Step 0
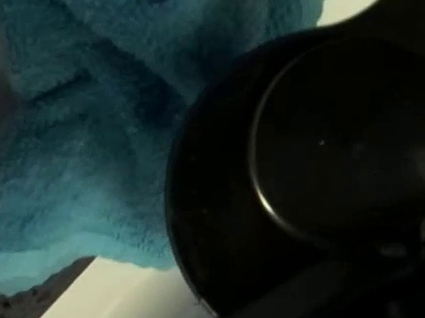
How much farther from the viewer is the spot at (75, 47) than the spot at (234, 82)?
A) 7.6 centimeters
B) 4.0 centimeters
B
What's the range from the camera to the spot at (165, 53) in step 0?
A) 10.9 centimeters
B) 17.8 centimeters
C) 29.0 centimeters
B
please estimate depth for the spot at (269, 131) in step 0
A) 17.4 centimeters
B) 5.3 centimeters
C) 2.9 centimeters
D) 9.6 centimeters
A
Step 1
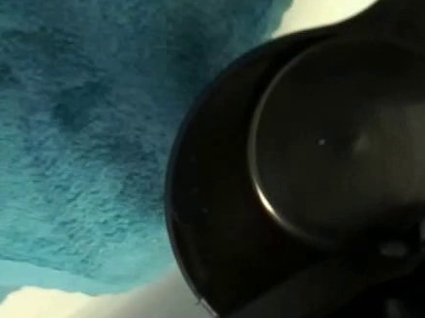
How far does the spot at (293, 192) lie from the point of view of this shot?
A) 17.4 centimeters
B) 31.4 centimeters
A
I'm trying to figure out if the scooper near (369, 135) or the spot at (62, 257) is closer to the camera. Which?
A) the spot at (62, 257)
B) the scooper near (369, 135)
B
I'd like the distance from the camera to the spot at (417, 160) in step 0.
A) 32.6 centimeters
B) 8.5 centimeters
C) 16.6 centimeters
C
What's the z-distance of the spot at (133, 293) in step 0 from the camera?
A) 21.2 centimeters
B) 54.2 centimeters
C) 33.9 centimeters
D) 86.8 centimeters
C
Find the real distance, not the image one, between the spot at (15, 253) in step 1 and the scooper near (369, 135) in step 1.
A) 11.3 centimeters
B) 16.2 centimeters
A
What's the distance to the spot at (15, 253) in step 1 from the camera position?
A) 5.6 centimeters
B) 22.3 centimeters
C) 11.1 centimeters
B
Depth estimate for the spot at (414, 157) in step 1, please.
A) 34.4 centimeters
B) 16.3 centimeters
B
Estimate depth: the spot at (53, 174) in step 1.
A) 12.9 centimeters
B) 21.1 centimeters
B
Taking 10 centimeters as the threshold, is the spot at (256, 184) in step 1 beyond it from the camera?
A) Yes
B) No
A
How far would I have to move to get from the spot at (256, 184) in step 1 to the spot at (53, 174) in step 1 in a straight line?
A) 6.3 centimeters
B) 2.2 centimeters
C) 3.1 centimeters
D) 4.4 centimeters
A
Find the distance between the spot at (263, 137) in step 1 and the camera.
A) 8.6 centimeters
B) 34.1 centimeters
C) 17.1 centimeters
C
